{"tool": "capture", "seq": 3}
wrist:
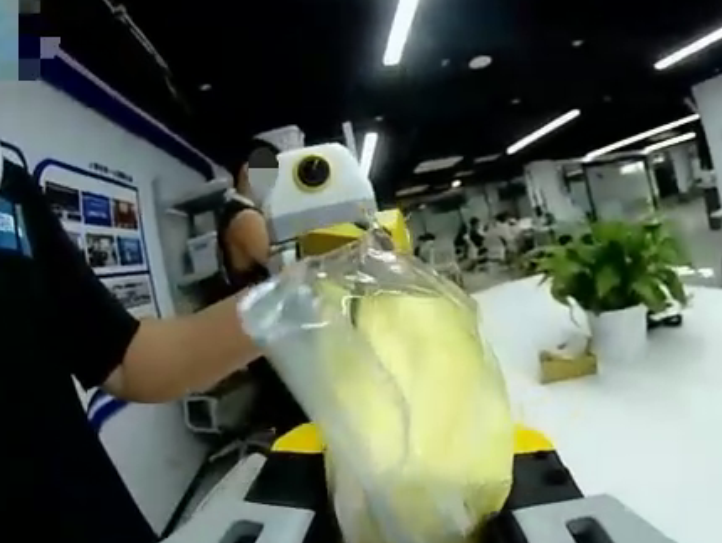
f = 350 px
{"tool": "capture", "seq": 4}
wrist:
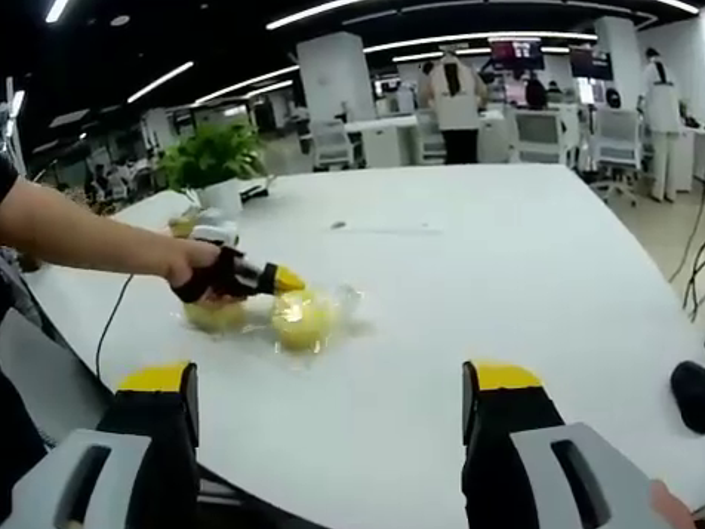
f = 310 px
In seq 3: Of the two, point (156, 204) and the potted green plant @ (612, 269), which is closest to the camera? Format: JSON {"value": "potted green plant @ (612, 269)"}
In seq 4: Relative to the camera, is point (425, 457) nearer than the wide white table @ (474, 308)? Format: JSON {"value": true}
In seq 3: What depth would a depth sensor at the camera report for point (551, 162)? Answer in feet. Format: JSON {"value_ft": 15.3}
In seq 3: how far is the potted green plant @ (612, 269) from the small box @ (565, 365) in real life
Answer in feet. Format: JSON {"value_ft": 0.7}
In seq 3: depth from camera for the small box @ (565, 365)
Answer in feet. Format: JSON {"value_ft": 2.1}
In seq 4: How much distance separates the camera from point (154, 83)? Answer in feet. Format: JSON {"value_ft": 12.9}
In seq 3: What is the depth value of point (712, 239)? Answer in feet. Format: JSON {"value_ft": 9.7}
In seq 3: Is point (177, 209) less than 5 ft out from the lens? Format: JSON {"value": false}
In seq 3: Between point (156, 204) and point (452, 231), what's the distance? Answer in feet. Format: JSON {"value_ft": 14.3}
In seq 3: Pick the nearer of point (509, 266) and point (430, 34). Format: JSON {"value": "point (430, 34)"}
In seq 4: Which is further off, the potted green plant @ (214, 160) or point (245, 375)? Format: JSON {"value": "potted green plant @ (214, 160)"}
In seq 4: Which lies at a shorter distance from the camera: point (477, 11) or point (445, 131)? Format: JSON {"value": "point (445, 131)"}
